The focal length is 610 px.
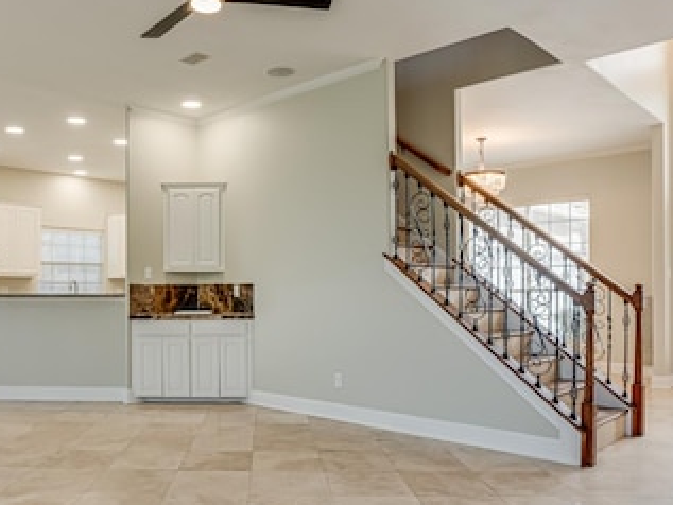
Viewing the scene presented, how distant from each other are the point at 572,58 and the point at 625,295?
6.36 ft

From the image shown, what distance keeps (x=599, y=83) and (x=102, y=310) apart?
205 inches

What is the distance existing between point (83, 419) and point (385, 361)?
2.67 meters

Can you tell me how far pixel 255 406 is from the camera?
5874 mm

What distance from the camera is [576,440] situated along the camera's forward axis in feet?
13.8

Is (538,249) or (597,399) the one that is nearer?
(597,399)

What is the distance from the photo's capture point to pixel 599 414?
4984 mm

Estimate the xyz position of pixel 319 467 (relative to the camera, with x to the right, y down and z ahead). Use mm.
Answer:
(-124, 1376, 3842)

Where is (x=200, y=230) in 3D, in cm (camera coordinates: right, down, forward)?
(-142, -22, 617)

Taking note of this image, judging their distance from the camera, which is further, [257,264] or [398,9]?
[257,264]

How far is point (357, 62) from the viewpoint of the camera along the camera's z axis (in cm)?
526

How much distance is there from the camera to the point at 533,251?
7.89 metres

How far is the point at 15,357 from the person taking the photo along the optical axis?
592 cm

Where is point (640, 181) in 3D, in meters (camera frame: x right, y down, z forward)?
(3.82, -0.88, 8.64)

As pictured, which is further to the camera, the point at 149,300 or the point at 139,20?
the point at 149,300

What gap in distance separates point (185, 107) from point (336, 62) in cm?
176

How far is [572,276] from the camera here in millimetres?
7835

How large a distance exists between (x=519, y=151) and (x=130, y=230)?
17.3 feet

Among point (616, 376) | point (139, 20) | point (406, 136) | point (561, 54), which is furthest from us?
point (616, 376)

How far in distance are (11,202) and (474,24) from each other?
7216 millimetres

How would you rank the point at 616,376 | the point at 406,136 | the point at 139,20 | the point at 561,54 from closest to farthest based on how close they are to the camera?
the point at 139,20 < the point at 561,54 < the point at 406,136 < the point at 616,376

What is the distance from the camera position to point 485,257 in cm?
567

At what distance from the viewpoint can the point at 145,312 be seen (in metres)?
6.03
